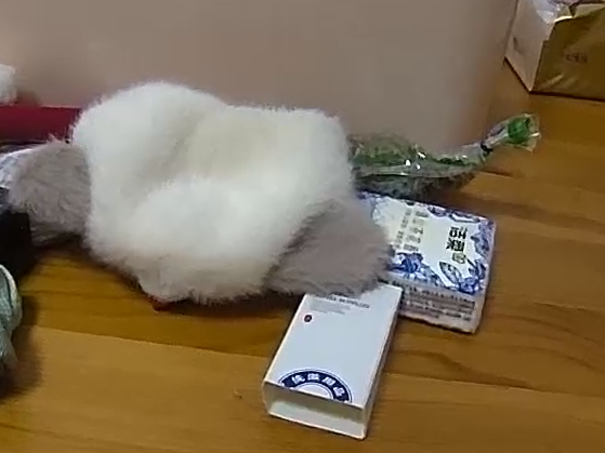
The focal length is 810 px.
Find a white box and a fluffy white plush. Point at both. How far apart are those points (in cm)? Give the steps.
White box: at (336, 361), depth ≈ 24.7 cm
Fluffy white plush: at (216, 194), depth ≈ 26.5 cm
Gap in the image plane ≈ 6.6 cm
Depth gap = 26.5 - 24.7 = 1.8 cm
Distance = √(gap in the image plane² + depth gap²) = √(6.6² + 1.8²) = 6.8 cm
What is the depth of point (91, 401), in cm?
24.6
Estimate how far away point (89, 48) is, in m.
0.32
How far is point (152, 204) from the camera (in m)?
0.26
